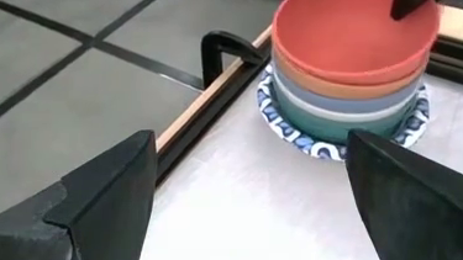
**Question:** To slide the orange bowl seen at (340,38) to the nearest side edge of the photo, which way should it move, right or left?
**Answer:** right

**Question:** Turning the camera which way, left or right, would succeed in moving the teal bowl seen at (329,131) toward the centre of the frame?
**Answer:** right

